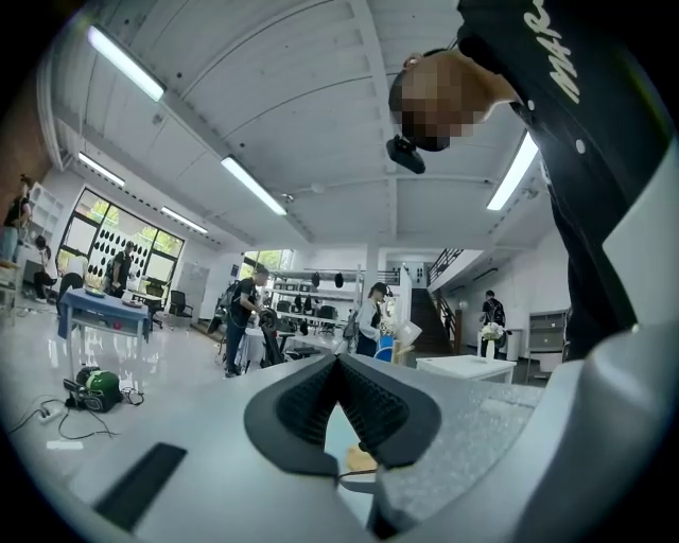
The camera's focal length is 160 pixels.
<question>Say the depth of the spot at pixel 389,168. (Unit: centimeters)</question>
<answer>about 156.9 centimeters</answer>
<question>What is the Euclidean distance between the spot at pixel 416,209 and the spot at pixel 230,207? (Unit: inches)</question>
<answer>about 140.4 inches</answer>
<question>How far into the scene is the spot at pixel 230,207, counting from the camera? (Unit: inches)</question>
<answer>about 112.0 inches</answer>
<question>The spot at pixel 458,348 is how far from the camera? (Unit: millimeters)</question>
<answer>about 3733 millimeters</answer>
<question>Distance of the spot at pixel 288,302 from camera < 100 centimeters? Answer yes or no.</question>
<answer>no</answer>
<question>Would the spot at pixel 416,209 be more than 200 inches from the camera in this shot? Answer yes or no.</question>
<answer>no</answer>
